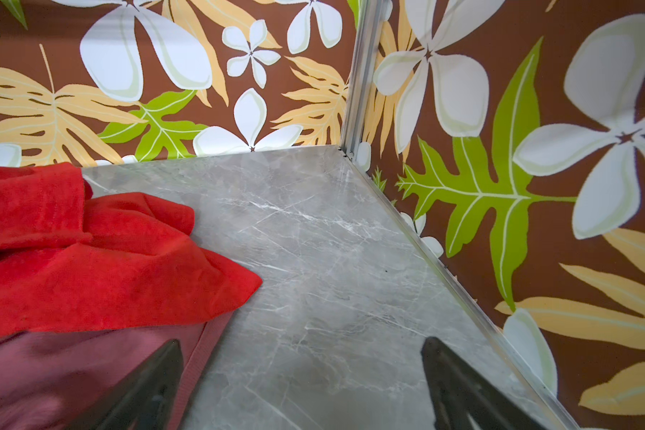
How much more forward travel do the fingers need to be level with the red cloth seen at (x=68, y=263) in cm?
4.5 centimetres.

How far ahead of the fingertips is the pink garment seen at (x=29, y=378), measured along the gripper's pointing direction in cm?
0.6 centimetres.

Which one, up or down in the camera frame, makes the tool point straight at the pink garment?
Down.

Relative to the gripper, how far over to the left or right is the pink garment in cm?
12.2 centimetres to the left.

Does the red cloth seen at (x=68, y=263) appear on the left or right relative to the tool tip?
Left.

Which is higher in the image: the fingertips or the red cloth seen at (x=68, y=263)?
The red cloth seen at (x=68, y=263).

